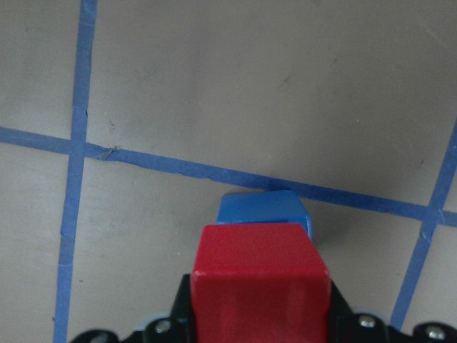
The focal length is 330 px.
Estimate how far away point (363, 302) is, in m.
0.23
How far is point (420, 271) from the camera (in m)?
0.23
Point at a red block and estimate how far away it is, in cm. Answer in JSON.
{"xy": [260, 279], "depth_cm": 11.8}
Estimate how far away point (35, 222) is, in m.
0.23
